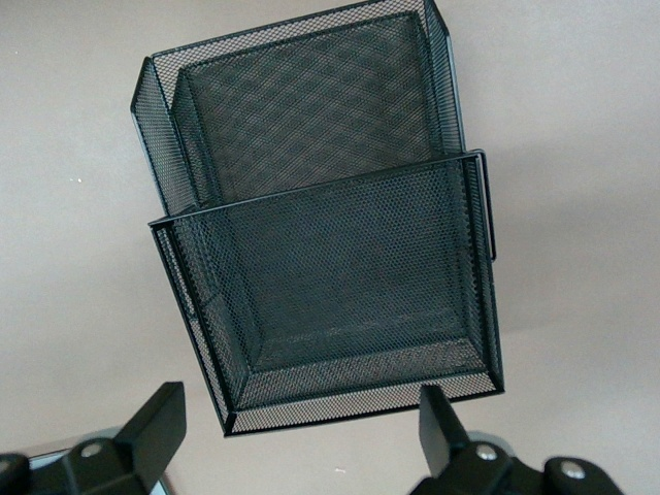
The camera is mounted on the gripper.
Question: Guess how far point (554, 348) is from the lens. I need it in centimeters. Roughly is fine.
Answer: Looks like 48 centimeters.

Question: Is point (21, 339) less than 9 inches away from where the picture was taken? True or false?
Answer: False

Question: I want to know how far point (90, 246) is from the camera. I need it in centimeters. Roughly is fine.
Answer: About 47 centimeters.

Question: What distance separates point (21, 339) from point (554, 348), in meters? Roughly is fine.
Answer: Somewhere around 0.67 meters.

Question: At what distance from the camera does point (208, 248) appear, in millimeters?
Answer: That's 381 millimeters.

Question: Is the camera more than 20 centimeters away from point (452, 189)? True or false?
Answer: True

